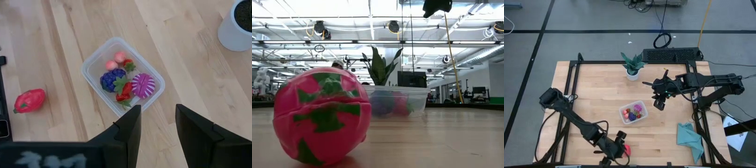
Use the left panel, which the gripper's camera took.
**What is the remaining forward travel for the fingers to reach the fruit seen at <30, 99>?**
21.5 cm

**From the wrist camera view, is the fruit seen at <30, 99> on the gripper's left side? Answer yes or no.**
yes

